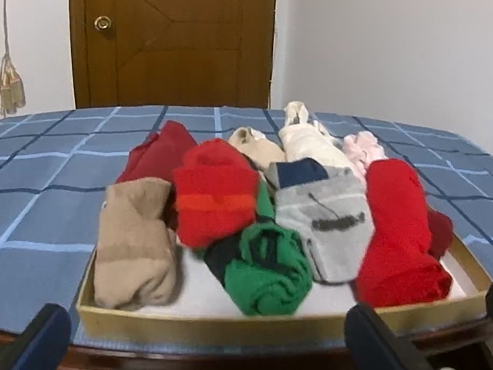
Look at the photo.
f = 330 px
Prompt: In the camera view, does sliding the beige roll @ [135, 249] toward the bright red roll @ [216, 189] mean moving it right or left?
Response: right

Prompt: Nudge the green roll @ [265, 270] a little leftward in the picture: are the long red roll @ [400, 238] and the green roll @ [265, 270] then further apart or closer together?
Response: further apart

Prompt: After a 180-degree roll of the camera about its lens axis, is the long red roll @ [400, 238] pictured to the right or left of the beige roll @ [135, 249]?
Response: left

